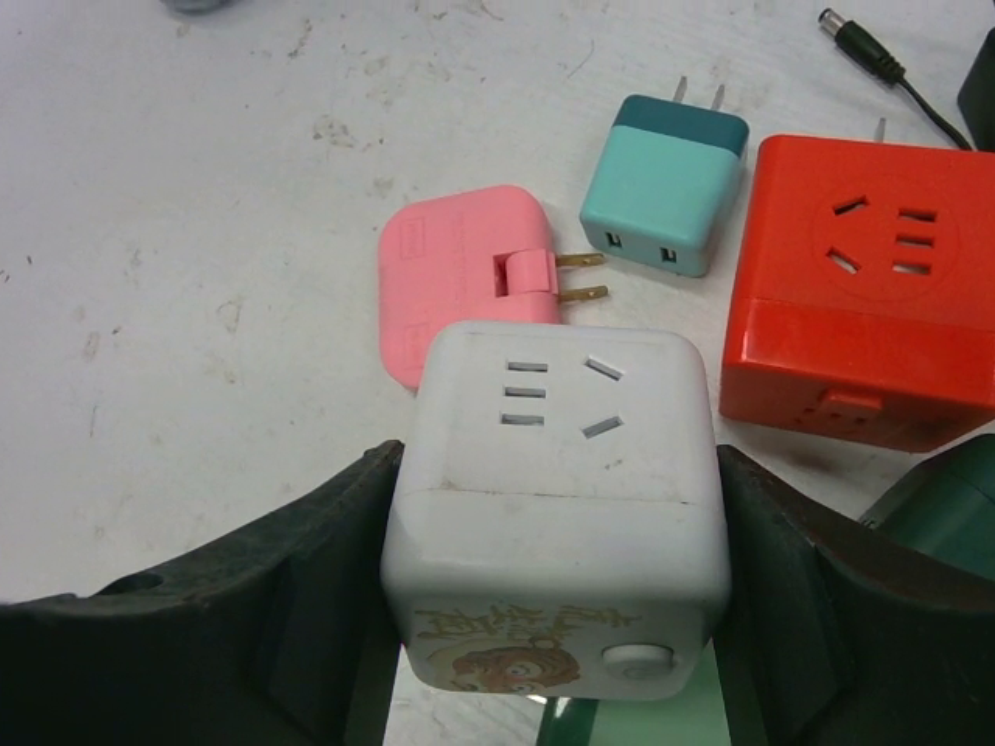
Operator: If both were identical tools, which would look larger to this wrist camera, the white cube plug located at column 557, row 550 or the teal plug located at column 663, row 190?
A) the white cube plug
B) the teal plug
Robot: A
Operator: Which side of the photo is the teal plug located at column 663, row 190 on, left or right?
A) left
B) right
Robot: B
